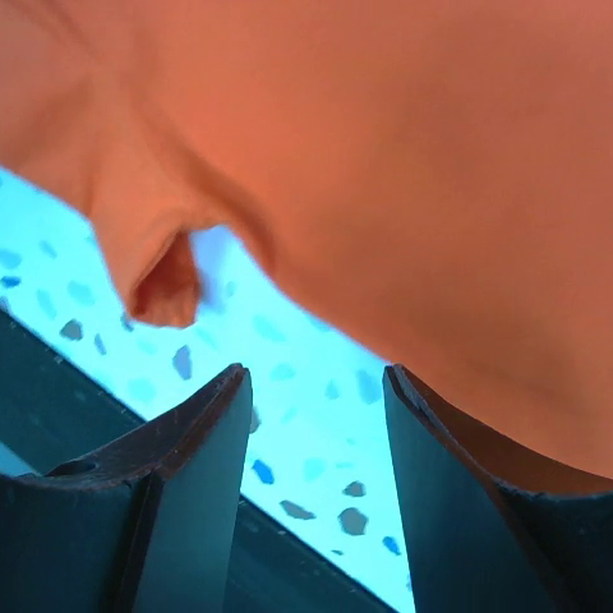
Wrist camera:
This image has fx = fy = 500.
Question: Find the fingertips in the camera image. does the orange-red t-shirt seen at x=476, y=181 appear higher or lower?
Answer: higher

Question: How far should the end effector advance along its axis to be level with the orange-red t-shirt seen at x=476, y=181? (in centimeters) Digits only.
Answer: 4.7

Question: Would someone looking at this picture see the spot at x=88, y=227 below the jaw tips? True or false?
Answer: false

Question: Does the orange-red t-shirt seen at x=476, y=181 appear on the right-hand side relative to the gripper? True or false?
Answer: true

